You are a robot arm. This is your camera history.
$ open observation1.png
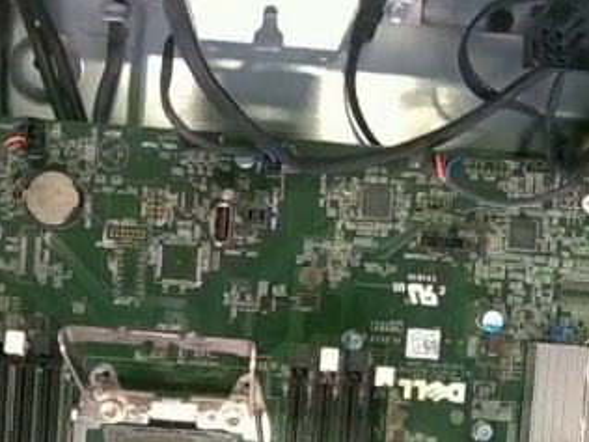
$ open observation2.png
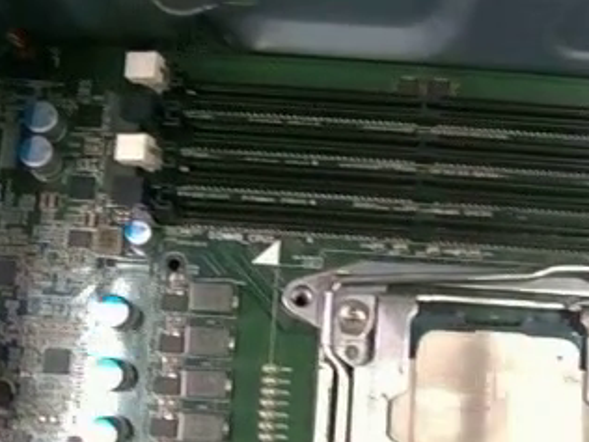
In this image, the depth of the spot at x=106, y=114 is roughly 19.7 cm.
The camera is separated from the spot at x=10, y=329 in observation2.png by 18.3 cm.
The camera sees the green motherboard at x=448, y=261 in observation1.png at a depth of 29.0 cm.
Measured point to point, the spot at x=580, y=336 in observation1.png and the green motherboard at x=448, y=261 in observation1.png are 6.1 cm apart.
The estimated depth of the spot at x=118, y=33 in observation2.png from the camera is 19.7 cm.
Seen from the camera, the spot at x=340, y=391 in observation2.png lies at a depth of 17.5 cm.
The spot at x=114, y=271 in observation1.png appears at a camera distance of 28.6 cm.
